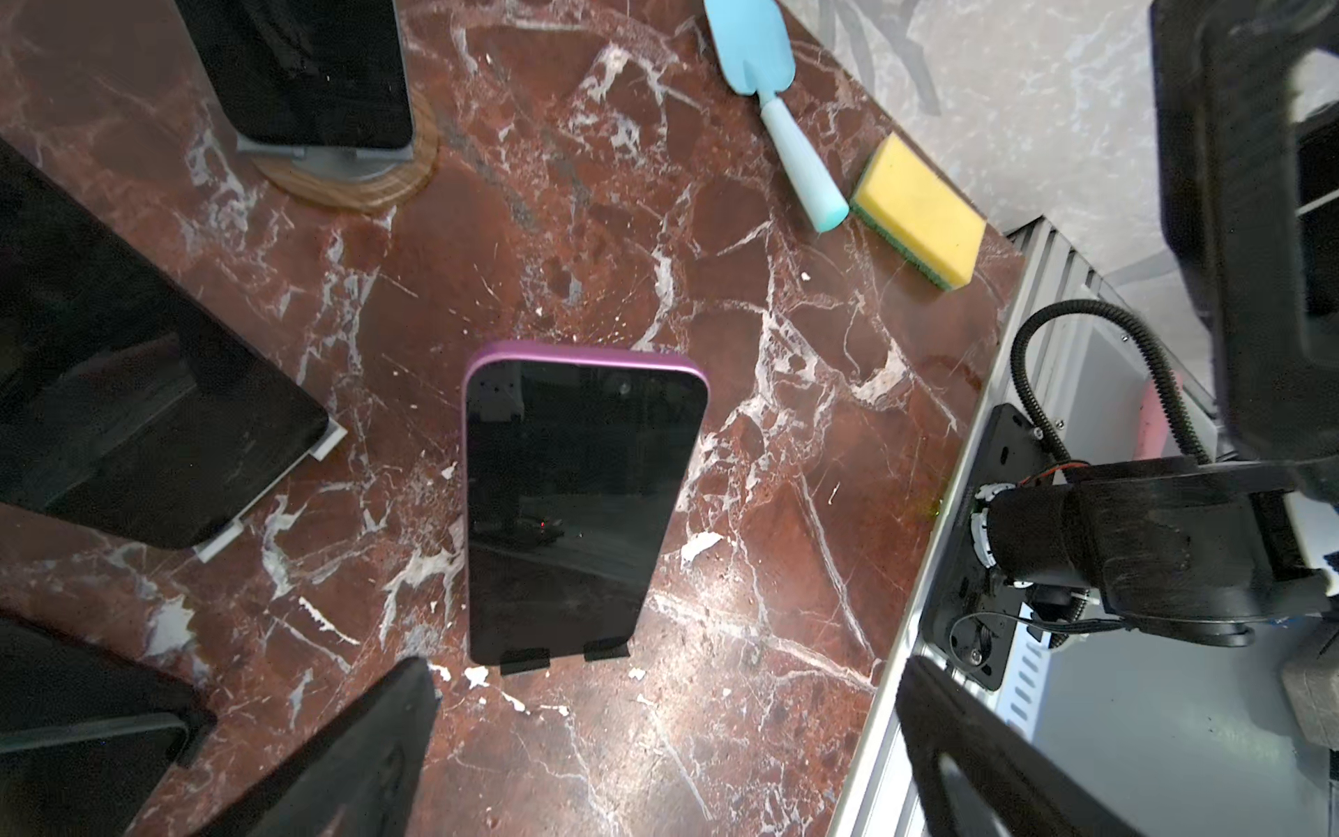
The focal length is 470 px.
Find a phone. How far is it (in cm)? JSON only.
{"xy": [583, 423], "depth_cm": 13.8}
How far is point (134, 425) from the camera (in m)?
0.152
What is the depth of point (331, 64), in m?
0.192
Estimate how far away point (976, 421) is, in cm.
38.4
